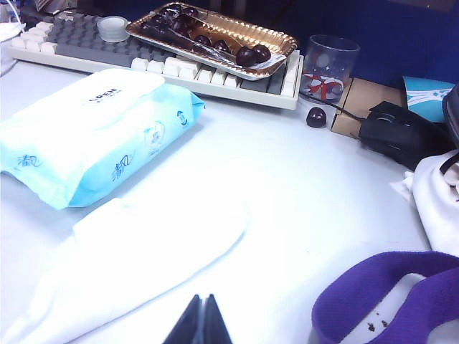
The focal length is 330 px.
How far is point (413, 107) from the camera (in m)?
0.44
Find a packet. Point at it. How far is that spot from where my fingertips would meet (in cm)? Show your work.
Where the fingertips would meet: pixel (203, 297), depth ≈ 9.6 cm
Packet: pixel (93, 140), depth ≈ 28.0 cm
Ahead = object depth - fingertip depth = 28.0 - 9.6 = 18.4 cm
Right of the fingertips ≈ -11.1 cm
Down from the fingertips ≈ -6.4 cm
Distance = sqrt(ahead^2 + right^2 + down^2) = sqrt(18.4^2 + (-11.1)^2 + (-6.4)^2) = 22.4 cm
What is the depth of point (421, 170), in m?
0.35
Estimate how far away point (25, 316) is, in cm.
20.8
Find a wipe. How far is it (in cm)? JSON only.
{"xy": [135, 258], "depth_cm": 24.7}
